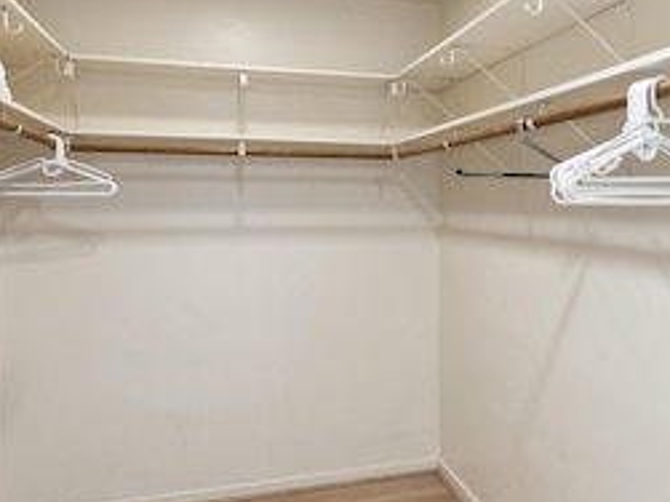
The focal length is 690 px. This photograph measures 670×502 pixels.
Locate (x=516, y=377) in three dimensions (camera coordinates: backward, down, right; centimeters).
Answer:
(-268, 51, 74)

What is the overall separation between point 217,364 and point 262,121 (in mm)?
1187

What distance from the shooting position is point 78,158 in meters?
3.38

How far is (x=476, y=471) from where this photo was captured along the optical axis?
313 cm

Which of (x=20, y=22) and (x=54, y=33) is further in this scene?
(x=54, y=33)

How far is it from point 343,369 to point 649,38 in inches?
93.2

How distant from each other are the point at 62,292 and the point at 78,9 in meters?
1.25

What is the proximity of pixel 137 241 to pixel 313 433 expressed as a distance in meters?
1.25

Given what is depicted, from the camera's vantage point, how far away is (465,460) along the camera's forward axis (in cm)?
327

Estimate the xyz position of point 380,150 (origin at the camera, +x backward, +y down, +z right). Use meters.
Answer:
(-3.18, -0.46, 0.23)

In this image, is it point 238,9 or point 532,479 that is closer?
point 532,479

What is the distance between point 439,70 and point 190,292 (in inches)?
61.4

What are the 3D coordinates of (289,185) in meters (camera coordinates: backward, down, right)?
(-3.52, -0.32, -0.18)

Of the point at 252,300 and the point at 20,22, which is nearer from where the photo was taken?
the point at 20,22

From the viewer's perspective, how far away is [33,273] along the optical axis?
3424mm

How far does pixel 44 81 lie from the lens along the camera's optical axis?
133 inches

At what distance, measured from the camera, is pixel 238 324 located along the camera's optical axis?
355 cm

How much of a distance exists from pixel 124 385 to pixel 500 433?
1.75 m

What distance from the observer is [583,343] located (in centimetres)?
212

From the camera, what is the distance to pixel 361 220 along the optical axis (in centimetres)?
356

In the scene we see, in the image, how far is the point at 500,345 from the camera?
283 centimetres
